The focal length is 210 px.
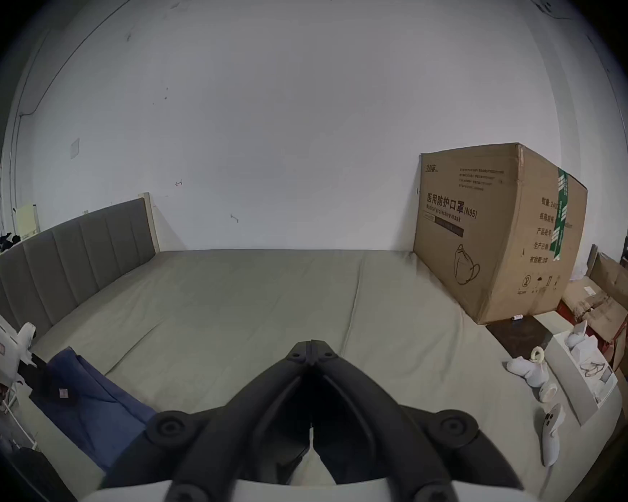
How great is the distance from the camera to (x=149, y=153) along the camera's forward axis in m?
0.879

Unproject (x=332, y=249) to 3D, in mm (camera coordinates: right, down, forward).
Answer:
(93, -6, 1008)

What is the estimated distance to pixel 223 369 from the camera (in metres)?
0.343

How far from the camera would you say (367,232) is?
3.262 ft

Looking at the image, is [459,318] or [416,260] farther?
[416,260]

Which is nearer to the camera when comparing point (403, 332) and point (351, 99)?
point (403, 332)

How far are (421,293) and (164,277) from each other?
1.007m

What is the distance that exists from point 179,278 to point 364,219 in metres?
0.880

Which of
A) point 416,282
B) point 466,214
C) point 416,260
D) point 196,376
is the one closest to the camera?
point 196,376

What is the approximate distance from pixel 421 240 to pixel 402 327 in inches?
22.87

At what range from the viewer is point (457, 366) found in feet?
1.072

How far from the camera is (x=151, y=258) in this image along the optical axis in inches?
38.85

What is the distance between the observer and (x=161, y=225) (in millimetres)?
1030

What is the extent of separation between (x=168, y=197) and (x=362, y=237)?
3.663ft

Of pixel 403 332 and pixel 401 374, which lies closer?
pixel 401 374

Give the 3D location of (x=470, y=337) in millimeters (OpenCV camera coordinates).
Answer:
(406, 219, 399)

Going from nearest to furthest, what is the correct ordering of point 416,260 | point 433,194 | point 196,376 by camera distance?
point 196,376
point 433,194
point 416,260

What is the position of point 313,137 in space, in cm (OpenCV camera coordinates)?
(-0.1, -52.3, 85.6)

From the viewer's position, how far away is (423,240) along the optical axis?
0.882 metres

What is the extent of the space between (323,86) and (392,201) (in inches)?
25.52

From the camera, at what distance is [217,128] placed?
843 mm

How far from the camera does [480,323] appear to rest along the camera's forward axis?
44.3cm

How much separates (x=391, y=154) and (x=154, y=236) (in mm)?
1413
